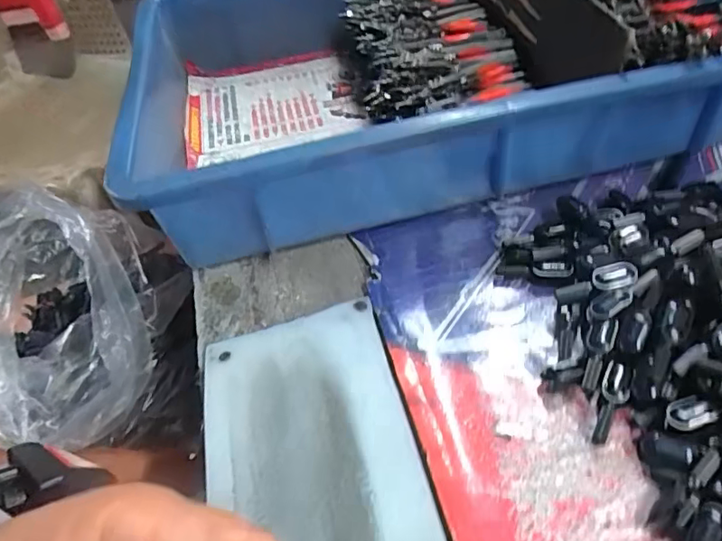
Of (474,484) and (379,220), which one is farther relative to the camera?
(379,220)

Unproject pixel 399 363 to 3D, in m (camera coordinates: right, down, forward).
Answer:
(0.020, 0.048, 0.274)

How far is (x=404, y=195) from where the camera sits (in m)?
0.329

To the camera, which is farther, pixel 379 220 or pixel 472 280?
pixel 379 220

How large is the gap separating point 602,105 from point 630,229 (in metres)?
0.075

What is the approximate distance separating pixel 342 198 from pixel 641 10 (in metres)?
0.238

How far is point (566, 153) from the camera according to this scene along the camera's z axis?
32.9cm

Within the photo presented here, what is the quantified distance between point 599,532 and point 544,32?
0.331 meters

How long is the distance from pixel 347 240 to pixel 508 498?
0.183 meters

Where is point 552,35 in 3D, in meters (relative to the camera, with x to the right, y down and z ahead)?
(0.141, -0.173, 0.377)

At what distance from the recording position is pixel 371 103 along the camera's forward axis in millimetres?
407

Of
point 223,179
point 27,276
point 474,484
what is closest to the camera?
point 474,484

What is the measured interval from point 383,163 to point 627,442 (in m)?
0.187

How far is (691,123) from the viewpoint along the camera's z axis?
1.089 feet

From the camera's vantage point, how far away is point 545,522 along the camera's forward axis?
8.70 inches

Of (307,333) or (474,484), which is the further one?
(307,333)

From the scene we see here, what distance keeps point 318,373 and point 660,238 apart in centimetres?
20.1

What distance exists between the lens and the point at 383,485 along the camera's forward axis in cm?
23.6

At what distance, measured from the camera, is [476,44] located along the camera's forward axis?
0.391 m

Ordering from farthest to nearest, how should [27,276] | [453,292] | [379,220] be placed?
[27,276]
[379,220]
[453,292]

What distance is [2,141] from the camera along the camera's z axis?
115.3 centimetres

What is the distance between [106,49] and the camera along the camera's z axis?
3.824ft

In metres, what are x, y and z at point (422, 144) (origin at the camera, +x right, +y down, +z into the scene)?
(0.035, -0.070, 0.293)
